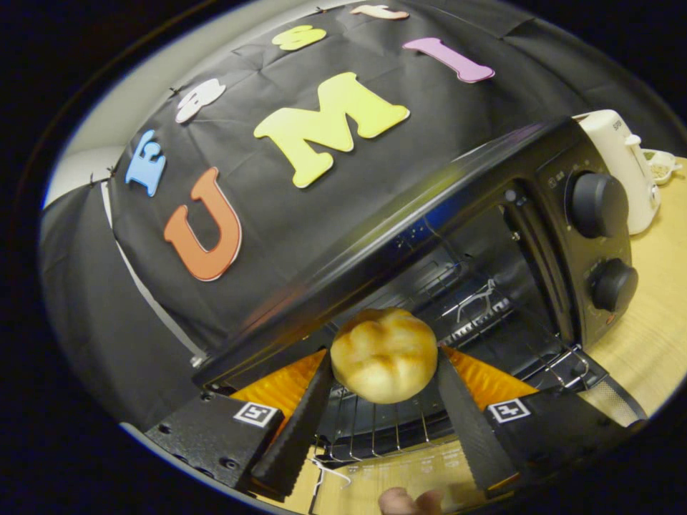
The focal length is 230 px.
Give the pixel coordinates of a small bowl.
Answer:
[660,168]

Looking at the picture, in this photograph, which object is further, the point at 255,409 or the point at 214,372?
the point at 214,372

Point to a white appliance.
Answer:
[624, 168]

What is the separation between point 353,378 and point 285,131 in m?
0.656

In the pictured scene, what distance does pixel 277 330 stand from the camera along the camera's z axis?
90 mm

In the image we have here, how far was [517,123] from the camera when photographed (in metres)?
0.382

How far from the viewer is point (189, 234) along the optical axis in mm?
616

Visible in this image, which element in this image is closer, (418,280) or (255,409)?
(255,409)

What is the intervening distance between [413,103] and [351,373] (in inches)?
24.85

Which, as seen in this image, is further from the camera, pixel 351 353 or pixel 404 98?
pixel 404 98

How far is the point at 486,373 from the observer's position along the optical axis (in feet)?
0.291

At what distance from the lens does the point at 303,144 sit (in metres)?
0.529

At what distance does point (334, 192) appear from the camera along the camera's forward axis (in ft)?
1.678

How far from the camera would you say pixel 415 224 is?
7.2 cm

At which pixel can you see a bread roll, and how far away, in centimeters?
(384, 354), 11.6 centimeters

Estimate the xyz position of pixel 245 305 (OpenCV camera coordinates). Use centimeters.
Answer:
(-27.5, 14.6, 59.2)

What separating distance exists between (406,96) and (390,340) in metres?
0.628

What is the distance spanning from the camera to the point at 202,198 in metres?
0.602

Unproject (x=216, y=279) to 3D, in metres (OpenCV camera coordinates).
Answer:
(-0.371, 0.066, 0.605)

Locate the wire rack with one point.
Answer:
[479,323]

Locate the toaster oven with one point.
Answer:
(491, 236)

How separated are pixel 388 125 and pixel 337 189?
22.1 cm
